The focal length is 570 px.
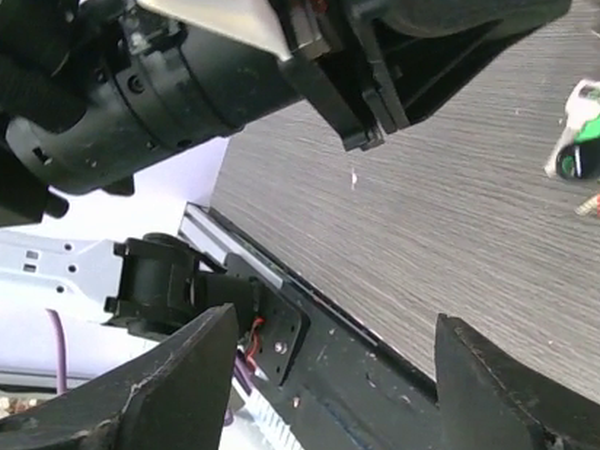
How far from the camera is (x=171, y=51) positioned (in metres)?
0.189

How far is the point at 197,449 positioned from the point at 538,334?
9.11 inches

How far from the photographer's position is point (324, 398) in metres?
0.441

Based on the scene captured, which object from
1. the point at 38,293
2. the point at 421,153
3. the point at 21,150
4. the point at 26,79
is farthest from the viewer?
the point at 38,293

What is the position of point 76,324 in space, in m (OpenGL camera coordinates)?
(-0.308, -0.138, -0.804)

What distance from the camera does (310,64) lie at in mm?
164

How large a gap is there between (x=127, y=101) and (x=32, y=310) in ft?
2.172

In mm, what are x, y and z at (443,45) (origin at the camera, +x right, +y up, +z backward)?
(49, 61, -195)

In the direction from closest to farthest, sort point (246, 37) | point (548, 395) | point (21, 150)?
1. point (548, 395)
2. point (246, 37)
3. point (21, 150)

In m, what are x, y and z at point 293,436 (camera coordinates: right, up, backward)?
(-0.005, -0.175, -0.464)

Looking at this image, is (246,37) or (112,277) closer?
(246,37)

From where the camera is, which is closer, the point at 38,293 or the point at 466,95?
the point at 466,95

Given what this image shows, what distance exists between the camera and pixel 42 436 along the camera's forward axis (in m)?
0.069

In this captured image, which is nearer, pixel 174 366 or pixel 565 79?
pixel 174 366

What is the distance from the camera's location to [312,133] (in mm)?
567

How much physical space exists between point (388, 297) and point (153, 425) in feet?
1.083

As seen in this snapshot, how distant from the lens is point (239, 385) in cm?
56.8

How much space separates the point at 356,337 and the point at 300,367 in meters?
0.074

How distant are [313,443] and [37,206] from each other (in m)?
0.291

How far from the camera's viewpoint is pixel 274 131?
0.643 m

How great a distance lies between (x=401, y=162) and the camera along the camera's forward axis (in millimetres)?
431

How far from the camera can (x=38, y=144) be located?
21.2 centimetres

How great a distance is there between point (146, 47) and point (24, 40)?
0.035 meters
